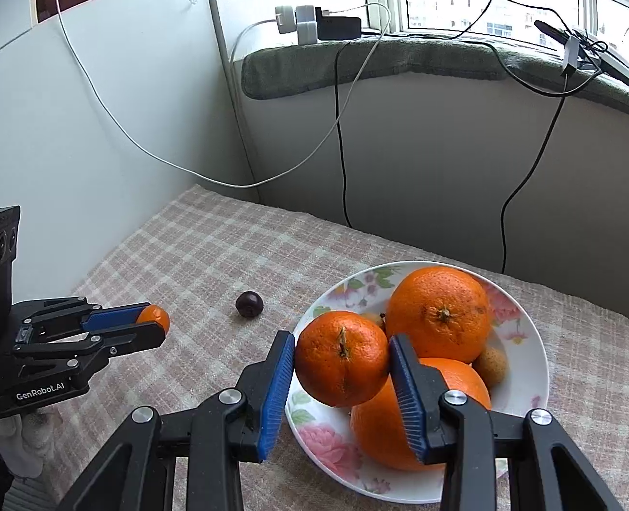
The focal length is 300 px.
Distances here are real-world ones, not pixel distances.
From the point at (570,176) to the point at (536,375) it is 24.7 cm.
The camera's distance to the point at (329,10) comes out to 39.0 cm.
The depth gap between the point at (565,198) and the farther point at (134,89) is 9.0 cm.
Measured in 3D, the distance from the point at (329,10) to the point at (134,89) is 35.0 cm.
The point at (536,375) sits 14.3 cm from the camera.
The camera sees the point at (570,176) at a depth of 23.8 cm.
The point at (370,27) lies at roughly 83.6 cm from the camera.
